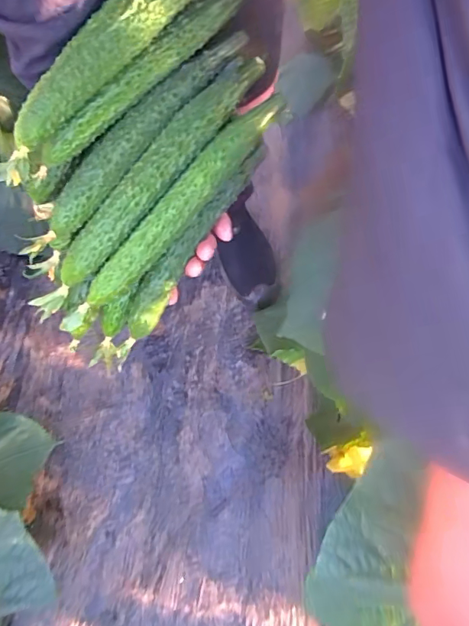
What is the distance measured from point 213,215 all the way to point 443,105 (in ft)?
0.899

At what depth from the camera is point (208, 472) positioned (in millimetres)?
855

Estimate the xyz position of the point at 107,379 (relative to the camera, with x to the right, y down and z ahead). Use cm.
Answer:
(-24.2, 12.7, 90.7)

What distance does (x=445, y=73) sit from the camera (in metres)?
0.204

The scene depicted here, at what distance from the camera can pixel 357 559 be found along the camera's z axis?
1.337 feet

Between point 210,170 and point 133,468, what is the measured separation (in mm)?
610

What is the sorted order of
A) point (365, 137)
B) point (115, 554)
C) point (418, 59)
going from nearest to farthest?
1. point (418, 59)
2. point (365, 137)
3. point (115, 554)

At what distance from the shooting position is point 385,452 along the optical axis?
43.7cm

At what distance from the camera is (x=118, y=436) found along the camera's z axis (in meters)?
0.872

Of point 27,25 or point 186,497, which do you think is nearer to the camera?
point 27,25

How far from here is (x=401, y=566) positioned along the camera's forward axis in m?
0.397

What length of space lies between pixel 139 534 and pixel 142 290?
0.552 metres

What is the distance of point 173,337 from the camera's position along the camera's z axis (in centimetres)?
92.6

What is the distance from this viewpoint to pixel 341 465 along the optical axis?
754 millimetres

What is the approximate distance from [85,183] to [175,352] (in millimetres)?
538

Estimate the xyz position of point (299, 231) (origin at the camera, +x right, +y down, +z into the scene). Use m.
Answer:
(0.137, -0.170, 1.013)

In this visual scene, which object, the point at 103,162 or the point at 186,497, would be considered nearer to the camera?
the point at 103,162

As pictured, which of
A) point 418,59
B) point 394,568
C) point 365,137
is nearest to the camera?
point 418,59

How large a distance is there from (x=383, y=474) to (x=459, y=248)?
0.901 ft

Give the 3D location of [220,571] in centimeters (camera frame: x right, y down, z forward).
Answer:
(-2.4, 43.6, 81.1)

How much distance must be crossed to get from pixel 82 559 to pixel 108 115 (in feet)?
2.386

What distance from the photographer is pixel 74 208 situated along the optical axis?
0.413 m

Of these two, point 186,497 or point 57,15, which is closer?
point 57,15
